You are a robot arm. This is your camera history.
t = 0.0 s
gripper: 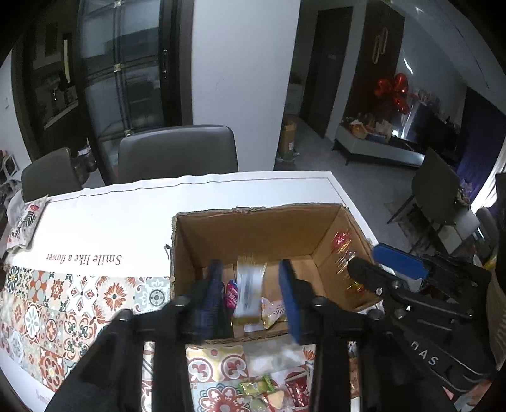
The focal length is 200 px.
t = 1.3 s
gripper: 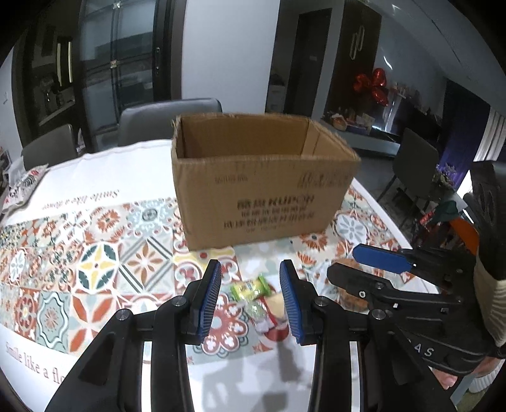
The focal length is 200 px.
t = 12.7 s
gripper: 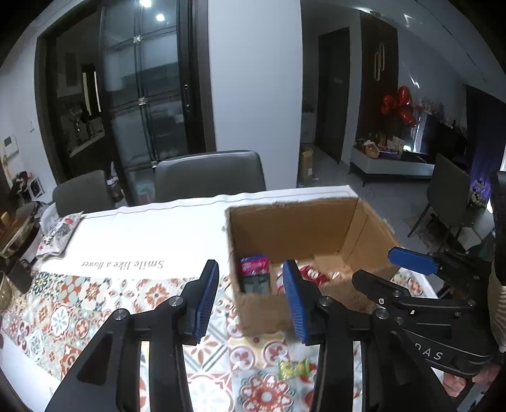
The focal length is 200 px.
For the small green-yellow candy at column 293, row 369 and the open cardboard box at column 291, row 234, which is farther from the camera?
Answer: open cardboard box
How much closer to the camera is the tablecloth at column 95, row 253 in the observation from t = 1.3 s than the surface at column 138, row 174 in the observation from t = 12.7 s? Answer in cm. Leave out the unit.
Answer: 113.5
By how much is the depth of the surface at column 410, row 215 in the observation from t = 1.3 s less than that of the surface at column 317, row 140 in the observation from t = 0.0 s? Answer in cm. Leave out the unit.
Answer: 95.1
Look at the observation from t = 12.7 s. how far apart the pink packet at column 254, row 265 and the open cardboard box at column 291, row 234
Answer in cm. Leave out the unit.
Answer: 8.3
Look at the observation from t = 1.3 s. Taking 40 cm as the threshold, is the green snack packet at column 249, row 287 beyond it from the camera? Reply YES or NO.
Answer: NO
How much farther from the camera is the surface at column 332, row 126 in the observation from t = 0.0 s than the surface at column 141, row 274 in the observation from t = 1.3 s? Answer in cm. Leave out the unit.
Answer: 202.4
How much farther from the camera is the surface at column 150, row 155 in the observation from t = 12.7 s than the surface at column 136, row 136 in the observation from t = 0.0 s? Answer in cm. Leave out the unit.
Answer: 82.7
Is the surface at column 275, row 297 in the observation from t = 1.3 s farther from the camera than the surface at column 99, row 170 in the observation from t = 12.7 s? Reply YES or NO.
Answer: NO
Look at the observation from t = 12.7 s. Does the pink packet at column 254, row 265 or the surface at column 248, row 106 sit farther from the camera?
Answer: surface at column 248, row 106
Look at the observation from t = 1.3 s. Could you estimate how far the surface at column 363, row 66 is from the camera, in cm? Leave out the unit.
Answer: 160.4
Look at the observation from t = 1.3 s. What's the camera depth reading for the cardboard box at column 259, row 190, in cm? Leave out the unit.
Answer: 21.2
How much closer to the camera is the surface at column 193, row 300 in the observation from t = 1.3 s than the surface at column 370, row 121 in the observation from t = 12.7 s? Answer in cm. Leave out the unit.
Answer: 182.0
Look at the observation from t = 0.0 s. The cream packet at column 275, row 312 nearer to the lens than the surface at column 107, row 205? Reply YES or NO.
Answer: YES
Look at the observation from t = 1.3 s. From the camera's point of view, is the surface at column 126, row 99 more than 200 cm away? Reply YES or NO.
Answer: NO
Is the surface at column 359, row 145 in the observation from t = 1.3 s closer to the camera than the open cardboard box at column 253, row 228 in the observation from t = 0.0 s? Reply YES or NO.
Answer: NO
